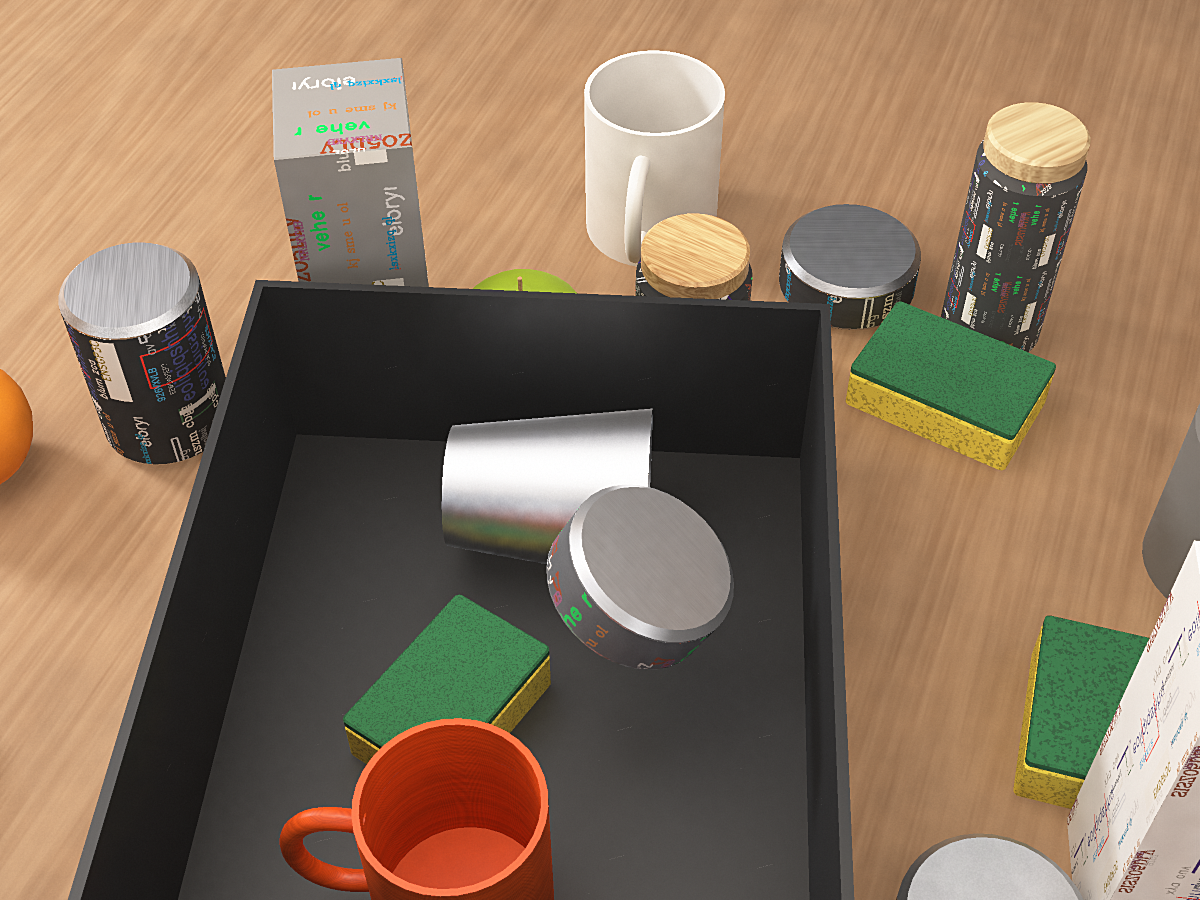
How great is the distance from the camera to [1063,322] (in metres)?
0.98

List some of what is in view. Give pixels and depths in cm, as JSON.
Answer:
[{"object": "can", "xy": [850, 263], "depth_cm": 96.2}, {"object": "jar", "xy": [1017, 222], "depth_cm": 86.7}]

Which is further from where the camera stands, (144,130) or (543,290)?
(144,130)

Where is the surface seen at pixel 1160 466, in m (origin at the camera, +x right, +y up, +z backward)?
(0.319, -0.009, -0.901)

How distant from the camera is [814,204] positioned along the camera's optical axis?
105.1cm

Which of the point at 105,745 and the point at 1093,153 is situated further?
the point at 1093,153

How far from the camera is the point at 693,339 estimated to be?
32.92 inches

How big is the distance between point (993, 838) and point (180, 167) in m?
0.70

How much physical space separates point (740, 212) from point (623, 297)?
0.826 feet

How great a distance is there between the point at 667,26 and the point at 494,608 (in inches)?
21.33

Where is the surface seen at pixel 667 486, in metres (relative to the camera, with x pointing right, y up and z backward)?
(0.038, -0.021, -0.889)

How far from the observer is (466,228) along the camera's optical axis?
40.84 inches

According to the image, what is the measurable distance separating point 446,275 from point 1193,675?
566mm

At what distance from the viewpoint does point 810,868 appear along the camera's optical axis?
730mm

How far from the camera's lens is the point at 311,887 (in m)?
0.73

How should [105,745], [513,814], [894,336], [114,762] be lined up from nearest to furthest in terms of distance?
1. [114,762]
2. [513,814]
3. [105,745]
4. [894,336]

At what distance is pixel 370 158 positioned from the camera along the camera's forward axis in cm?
79.7

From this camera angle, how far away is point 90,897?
0.62 meters
